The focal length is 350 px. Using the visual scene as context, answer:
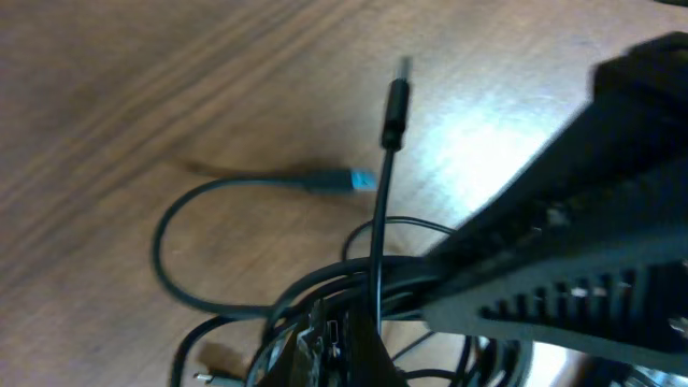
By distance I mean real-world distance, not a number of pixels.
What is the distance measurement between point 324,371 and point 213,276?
0.444ft

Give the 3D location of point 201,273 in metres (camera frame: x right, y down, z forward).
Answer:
(-0.074, 0.041, 0.180)

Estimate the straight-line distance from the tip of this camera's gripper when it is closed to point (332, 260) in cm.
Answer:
10.8

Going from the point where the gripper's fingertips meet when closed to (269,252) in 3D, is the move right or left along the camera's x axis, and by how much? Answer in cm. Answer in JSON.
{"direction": "left", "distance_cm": 4.0}

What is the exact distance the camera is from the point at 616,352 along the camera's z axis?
9.1cm

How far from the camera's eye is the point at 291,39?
19.5 centimetres

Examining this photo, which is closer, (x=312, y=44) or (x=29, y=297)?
(x=29, y=297)

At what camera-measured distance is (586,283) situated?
0.286 feet

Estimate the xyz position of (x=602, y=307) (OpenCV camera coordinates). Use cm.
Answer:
(6.8, 3.0, 9.1)

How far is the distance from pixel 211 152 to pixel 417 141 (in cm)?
12.4

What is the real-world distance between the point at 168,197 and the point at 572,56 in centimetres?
30.4

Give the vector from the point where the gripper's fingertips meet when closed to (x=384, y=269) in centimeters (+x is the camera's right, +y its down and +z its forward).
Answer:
(1.3, -1.1, 0.9)

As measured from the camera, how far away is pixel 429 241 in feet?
0.740

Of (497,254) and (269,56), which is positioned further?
(269,56)

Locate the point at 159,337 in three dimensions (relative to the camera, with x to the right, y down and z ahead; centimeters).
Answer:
(-9.3, 7.1, 17.3)

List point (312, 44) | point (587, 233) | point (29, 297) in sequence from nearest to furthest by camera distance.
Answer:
point (587, 233)
point (29, 297)
point (312, 44)

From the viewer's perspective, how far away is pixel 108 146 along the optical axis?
0.166m

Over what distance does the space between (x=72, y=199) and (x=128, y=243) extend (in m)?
0.031

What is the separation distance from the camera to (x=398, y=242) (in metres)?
0.218

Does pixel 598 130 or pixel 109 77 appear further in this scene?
pixel 109 77

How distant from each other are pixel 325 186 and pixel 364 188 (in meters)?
0.025

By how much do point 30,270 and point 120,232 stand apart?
3.9 centimetres

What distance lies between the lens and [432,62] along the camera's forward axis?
8.92 inches

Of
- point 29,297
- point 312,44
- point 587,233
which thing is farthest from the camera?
point 312,44

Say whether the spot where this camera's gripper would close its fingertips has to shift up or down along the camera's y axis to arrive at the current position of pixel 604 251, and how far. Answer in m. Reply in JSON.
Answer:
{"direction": "up", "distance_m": 0.022}

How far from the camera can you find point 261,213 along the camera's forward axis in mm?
190

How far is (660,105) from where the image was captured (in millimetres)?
84
